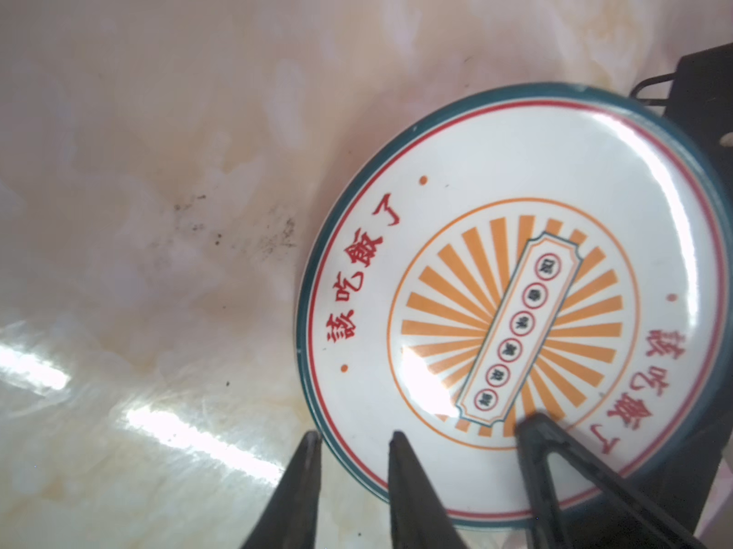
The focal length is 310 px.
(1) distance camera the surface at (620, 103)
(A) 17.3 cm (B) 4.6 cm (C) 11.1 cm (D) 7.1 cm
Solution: C
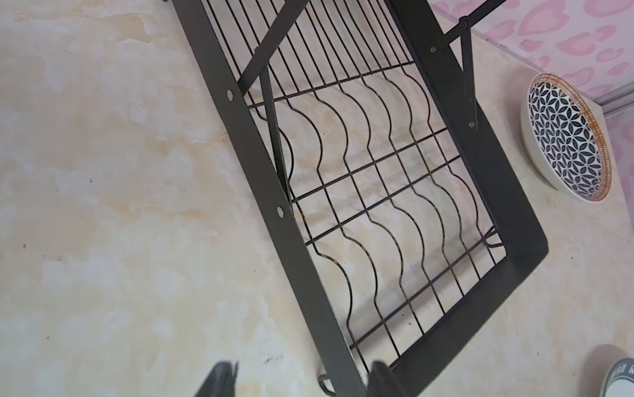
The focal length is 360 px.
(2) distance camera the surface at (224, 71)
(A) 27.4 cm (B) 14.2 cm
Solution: A
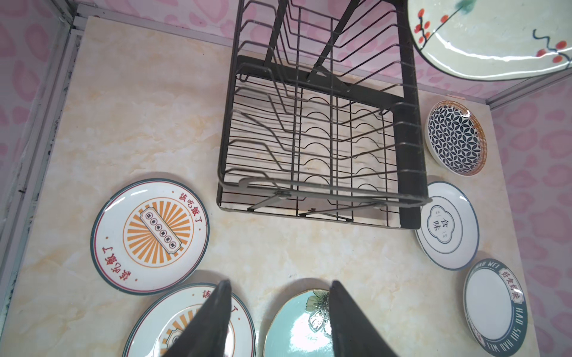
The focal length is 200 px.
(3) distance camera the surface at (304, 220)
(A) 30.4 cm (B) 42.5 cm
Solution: B
